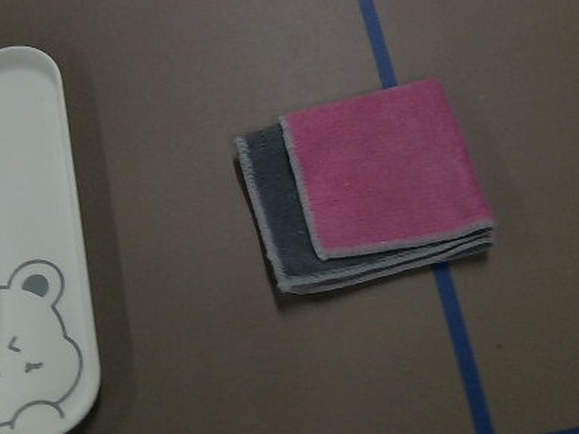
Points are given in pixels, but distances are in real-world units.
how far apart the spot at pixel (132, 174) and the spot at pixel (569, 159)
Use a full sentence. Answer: As the crow flies, the spot at pixel (132, 174) to the spot at pixel (569, 159) is 28.5 centimetres.
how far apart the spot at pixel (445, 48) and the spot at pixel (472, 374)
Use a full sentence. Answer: As the crow flies, the spot at pixel (445, 48) to the spot at pixel (472, 374) is 21.9 centimetres.
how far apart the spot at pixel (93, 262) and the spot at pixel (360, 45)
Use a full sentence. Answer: As the crow flies, the spot at pixel (93, 262) to the spot at pixel (360, 45) is 23.3 centimetres.
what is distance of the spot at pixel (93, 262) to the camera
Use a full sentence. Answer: Along the camera's viewing axis, the spot at pixel (93, 262) is 38.2 centimetres out.
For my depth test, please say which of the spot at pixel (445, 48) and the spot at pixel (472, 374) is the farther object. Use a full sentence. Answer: Of the spot at pixel (445, 48) and the spot at pixel (472, 374), the camera is farther from the spot at pixel (445, 48).
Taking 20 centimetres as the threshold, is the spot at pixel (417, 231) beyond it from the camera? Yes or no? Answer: Yes
